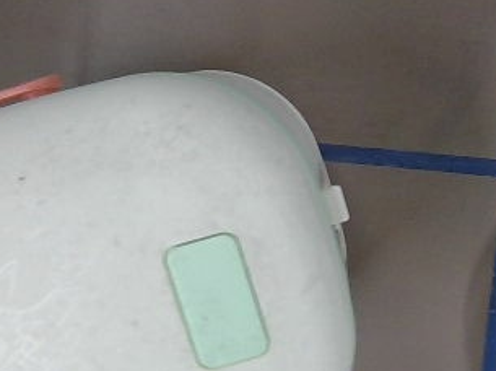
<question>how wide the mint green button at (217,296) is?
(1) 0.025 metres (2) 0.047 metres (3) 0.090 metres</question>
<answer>(1)</answer>
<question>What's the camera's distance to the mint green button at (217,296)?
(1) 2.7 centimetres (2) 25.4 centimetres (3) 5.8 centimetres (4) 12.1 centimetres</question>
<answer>(2)</answer>
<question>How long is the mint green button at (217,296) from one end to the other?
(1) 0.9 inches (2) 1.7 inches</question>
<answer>(2)</answer>
